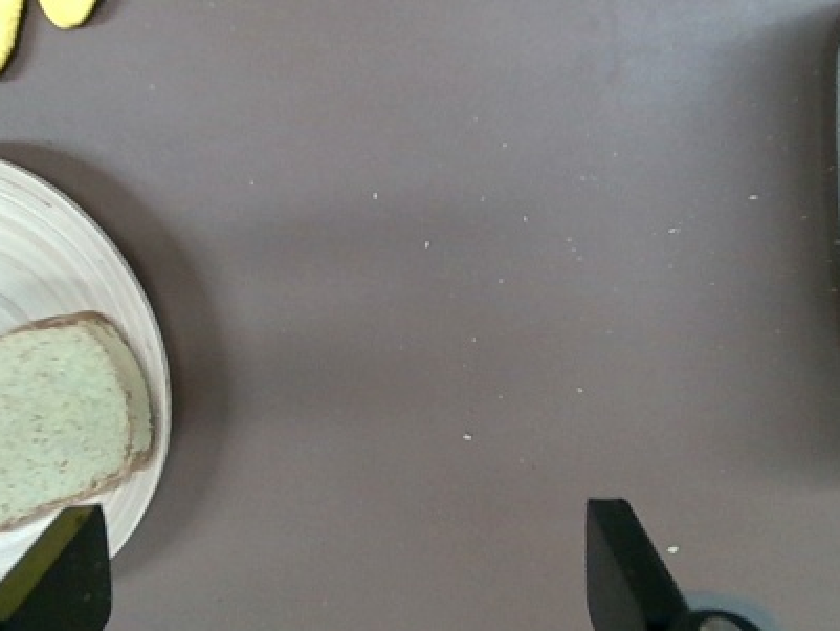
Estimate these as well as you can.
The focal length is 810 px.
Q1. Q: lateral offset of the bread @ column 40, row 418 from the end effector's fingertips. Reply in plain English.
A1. Taken left-right from the claw, the bread @ column 40, row 418 is located 208 millimeters left.

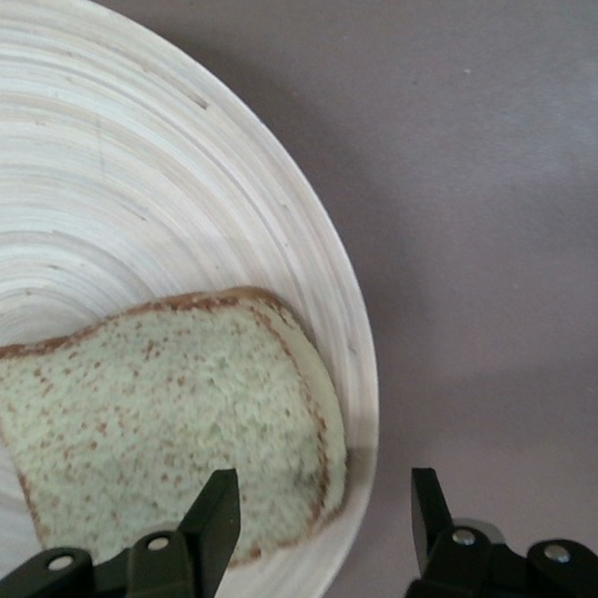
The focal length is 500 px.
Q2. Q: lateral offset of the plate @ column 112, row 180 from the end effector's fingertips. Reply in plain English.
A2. Taken left-right from the claw, the plate @ column 112, row 180 is located 85 millimeters left.

